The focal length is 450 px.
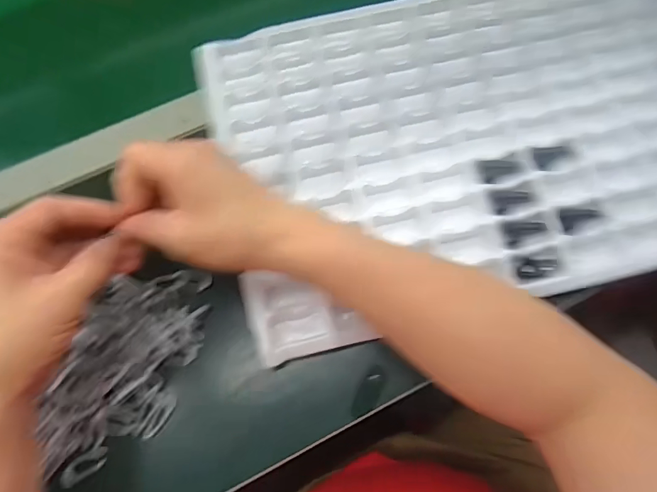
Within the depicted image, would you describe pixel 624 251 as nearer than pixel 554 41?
Yes

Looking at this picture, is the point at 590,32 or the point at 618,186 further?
the point at 590,32

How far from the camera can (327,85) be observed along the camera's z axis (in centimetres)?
43.7

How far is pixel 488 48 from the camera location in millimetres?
429

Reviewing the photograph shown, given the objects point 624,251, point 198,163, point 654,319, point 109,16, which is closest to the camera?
point 198,163

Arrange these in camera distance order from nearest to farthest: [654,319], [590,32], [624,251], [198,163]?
[198,163] → [624,251] → [590,32] → [654,319]

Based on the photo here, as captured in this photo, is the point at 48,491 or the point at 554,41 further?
the point at 554,41

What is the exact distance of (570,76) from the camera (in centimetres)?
40.6

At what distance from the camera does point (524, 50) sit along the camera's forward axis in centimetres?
42.3

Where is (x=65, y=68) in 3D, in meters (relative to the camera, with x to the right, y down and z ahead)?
(-0.434, -0.298, 0.772)

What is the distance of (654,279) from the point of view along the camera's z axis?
101.0 centimetres

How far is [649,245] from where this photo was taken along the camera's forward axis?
35.1 cm

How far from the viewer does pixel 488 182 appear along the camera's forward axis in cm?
38.5

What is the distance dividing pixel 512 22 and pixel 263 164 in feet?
0.94

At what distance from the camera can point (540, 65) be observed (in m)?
0.41

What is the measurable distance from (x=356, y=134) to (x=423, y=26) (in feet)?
0.45

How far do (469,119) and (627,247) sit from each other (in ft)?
0.57

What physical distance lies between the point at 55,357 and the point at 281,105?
0.28m

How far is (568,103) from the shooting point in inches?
15.53

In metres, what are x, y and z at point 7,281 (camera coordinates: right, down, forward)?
(-0.187, 0.020, 0.278)

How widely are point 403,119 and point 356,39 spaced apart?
0.10 m

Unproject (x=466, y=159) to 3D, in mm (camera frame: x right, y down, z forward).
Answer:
(125, -78, 393)

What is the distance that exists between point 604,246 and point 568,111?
12.8cm
